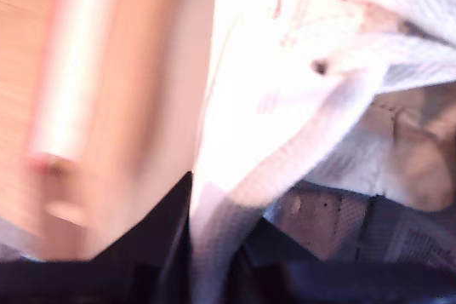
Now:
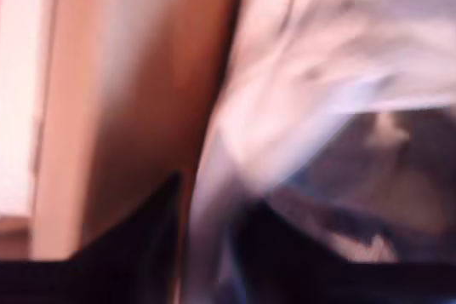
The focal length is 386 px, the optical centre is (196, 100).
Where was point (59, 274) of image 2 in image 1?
on the gripper
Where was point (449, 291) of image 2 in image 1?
on the gripper
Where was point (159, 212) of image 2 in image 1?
on the gripper
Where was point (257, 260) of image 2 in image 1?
on the gripper
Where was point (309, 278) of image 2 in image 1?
on the gripper
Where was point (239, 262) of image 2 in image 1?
on the gripper
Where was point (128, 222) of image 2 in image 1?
on the gripper
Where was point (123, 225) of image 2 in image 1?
on the gripper
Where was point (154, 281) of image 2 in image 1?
on the gripper
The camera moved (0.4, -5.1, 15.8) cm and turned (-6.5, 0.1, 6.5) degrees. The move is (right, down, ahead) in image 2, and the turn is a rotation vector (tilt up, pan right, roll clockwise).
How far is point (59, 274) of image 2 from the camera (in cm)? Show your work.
Match in image 1: it moves with the camera, so can't triangulate
Depth by eye ≈ 5.6 cm
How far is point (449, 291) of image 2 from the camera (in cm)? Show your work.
Match in image 1: it moves with the camera, so can't triangulate
Depth by eye ≈ 5.2 cm
